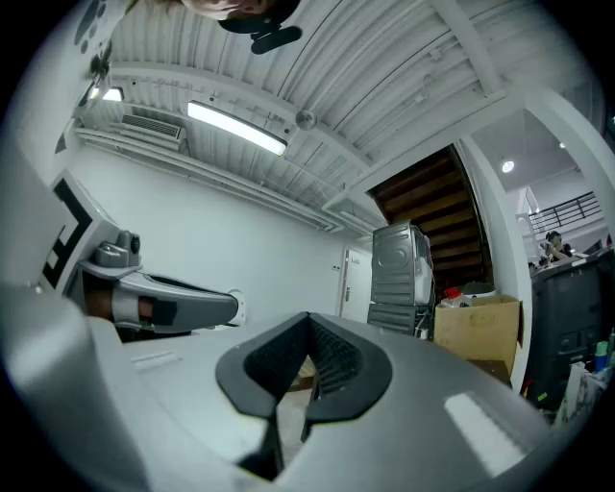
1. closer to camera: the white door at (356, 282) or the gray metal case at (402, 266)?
The gray metal case
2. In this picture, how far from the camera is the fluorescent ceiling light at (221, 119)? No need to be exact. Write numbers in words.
One hundred two centimetres
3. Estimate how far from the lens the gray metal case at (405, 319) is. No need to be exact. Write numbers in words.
One hundred one centimetres
